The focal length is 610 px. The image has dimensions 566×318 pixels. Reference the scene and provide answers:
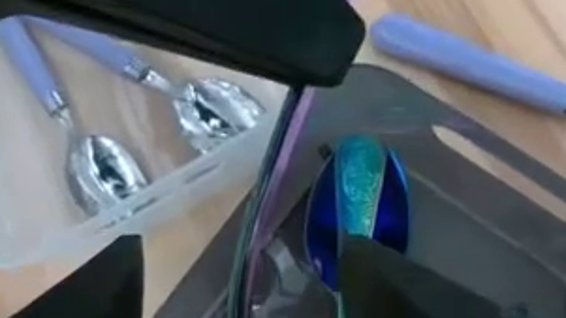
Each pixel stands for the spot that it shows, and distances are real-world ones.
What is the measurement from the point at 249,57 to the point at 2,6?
42mm

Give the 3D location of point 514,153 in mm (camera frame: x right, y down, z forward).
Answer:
(96, -3, 277)

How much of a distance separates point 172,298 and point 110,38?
13.7 cm

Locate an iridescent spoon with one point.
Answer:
[358, 194]

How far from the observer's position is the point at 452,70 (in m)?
0.28

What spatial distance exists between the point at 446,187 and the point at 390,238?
1.34 inches

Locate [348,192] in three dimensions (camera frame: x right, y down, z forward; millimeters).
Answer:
(26, 14, 266)

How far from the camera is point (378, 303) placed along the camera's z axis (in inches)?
3.66

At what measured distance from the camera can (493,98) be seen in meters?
0.28

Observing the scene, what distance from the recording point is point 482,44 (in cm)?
28.7

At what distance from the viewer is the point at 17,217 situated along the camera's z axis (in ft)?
0.99

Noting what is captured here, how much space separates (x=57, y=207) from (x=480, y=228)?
0.653 ft

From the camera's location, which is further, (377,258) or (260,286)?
(260,286)

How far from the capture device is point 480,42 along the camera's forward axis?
28.8cm

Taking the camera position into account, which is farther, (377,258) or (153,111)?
(153,111)

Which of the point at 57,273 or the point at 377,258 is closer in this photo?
the point at 377,258

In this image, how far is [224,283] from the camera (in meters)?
0.28

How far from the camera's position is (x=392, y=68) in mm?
290
